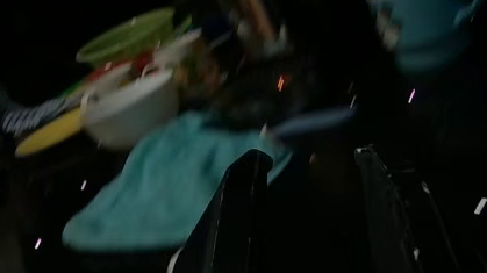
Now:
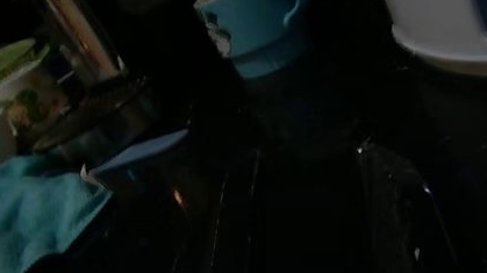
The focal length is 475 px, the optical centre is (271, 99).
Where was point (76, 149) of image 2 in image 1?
[247, 112]
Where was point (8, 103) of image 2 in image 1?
[174, 66]
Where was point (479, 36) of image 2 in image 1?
out of view
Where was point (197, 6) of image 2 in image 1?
out of view
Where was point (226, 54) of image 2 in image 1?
[392, 44]
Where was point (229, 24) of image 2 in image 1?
[402, 18]
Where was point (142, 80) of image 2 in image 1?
[306, 59]
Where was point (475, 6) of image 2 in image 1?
out of view
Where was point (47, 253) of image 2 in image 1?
hidden
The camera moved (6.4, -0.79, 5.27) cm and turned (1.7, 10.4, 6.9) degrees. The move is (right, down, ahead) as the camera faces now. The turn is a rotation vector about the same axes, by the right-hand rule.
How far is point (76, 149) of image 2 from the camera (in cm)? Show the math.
In image 1: (247, 112)
Lens distortion: small
Corrected for the turn = (247, 112) rotated by (-1.7, -10.4, -6.9) degrees = (162, 135)
Shift in x = 162 - 76 = 86 px
Pixels from centre = 162 - 271 = -109 px
Depth = (focal length × move right - pixels from centre × move ahead) / shift = (475 × 6.4 - (-109) × 5.27) / 86 = (3040 - (-574.43)) / 86 = 3614.43 / 86 = 42.0 cm
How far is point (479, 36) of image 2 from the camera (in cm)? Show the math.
In image 1: out of view, so can't triangulate
Depth by eye ≈ 22.5 cm
